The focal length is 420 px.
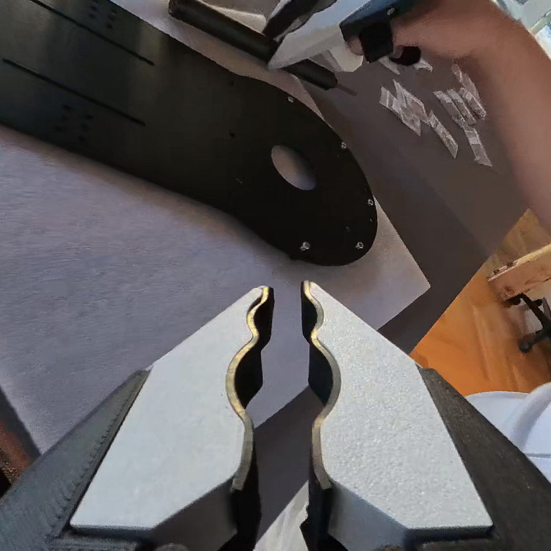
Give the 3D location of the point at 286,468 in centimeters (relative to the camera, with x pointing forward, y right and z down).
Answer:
(20.3, 0.6, 9.8)

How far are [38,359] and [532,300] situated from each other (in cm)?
379.2

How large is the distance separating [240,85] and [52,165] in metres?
0.164

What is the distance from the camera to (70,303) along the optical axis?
18.2 centimetres

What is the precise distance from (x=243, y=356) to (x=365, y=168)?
13.25 inches

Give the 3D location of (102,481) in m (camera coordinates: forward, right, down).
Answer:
(0.068, -0.029, 0.035)

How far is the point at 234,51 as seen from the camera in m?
0.357

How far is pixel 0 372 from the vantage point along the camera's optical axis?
0.510 feet

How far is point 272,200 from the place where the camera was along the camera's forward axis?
0.933 feet

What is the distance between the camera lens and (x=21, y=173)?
0.657 feet

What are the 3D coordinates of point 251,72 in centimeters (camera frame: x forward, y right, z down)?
(35.7, -1.8, -15.5)

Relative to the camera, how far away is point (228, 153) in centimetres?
28.2

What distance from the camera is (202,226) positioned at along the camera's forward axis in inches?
9.74

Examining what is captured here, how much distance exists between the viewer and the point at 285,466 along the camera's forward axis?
0.204 metres

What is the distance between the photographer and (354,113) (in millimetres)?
441
